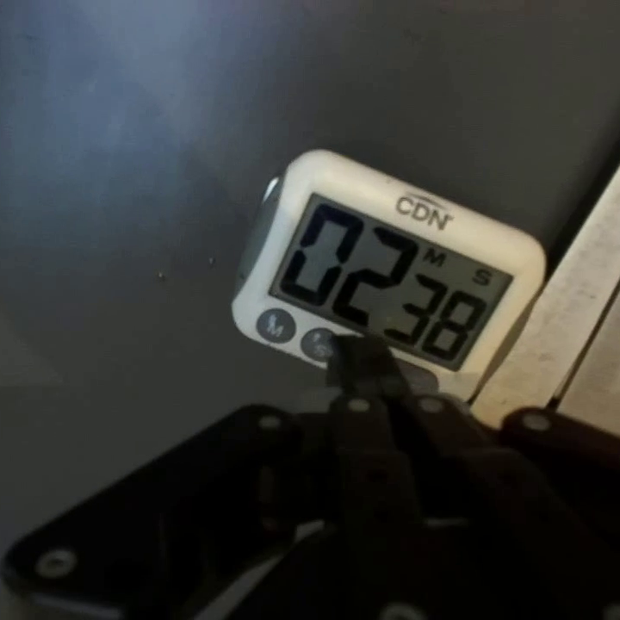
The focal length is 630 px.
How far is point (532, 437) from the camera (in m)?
0.116
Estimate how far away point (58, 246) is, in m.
0.225
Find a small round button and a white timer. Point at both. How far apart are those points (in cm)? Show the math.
Small round button: pixel (275, 321), depth: about 19.2 cm
White timer: pixel (375, 261), depth: about 18.5 cm
Gap in the image plane: about 3.4 cm
Depth gap = 19.2 - 18.5 = 0.7 cm
Straight-line distance = sqrt(gap in the image plane^2 + depth gap^2) = sqrt(3.4^2 + 0.7^2) = 3.5 cm
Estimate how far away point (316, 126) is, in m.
0.200
